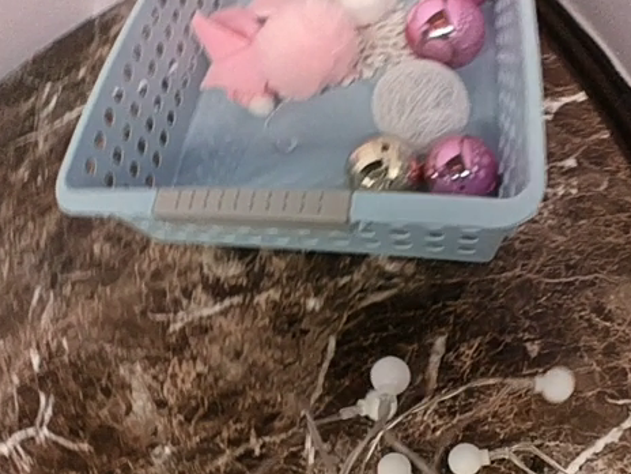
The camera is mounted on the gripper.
I'm curious how wide the small round white bulb at pixel (x=389, y=375) is. (Unit: meters) No need to be exact.
Answer:
The small round white bulb at pixel (x=389, y=375): about 0.02 meters.
Estimate how far the blue basket at pixel (x=165, y=157) lies from the small round white bulb at pixel (x=389, y=375) in the physical scene. (Unit: meters) No need to be exact.
Answer:
Looks like 0.18 meters.
How much distance separates the camera from the small round white bulb at pixel (x=389, y=375) in meters? No need to be exact.
Answer:
The camera is 0.22 meters from the small round white bulb at pixel (x=389, y=375).
distance from camera to the blue basket at pixel (x=165, y=157) in meters? No need to be exact.
Answer:
Around 0.25 meters.
